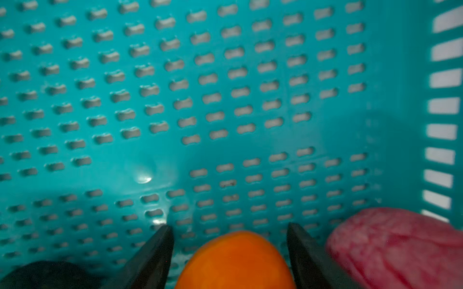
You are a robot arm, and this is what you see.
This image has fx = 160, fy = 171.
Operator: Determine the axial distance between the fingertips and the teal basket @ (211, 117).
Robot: 20mm
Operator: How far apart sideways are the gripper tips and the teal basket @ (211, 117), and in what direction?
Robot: left: 8mm
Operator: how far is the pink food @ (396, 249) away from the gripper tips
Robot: 74mm
